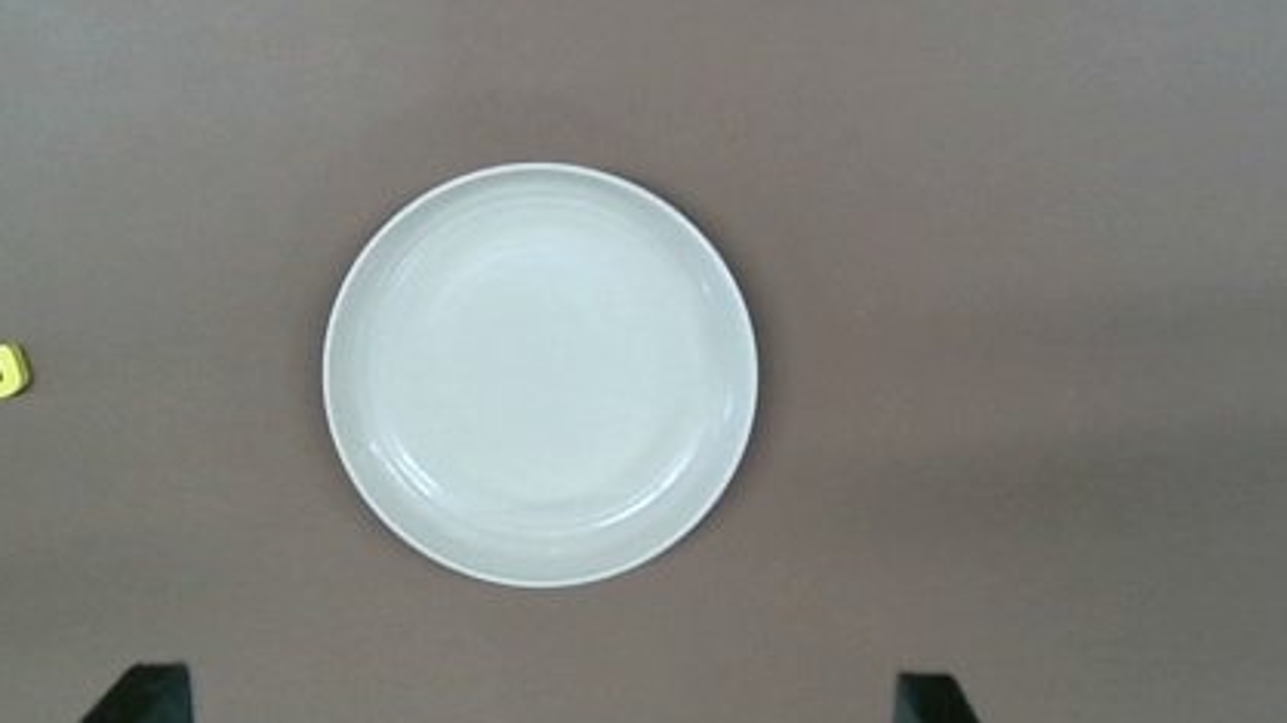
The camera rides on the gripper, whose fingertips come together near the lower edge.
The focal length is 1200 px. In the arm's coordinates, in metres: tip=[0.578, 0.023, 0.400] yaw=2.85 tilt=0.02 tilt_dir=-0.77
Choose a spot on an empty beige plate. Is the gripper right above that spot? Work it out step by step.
Empty beige plate: at (540, 376)
Going straight down, the gripper lands at: (613, 301)
Offset right in the picture ≈ -0.035 m
Offset up in the picture ≈ -0.036 m
Picture right, in the arm's axes = (cos(yaw), sin(yaw)) = (cos(2.85), sin(2.85)) = (-0.958, 0.287)
Picture up, in the arm's axes = (-sin(yaw), cos(yaw)) = (-0.287, -0.958)
Move = offset right × picture right + offset up × picture up = -0.035 × (-0.958, 0.287) + (-0.036) × (-0.287, -0.958) = (0.044, 0.024) m
Target = tip + move = (0.578, 0.023) + (0.044, 0.024) = (0.622, 0.047) m
Distance to move = √(0.044² + 0.024²) = 0.050 m
Lined up (within 0.02 m)? 0.050 ≥ 0.02, so no
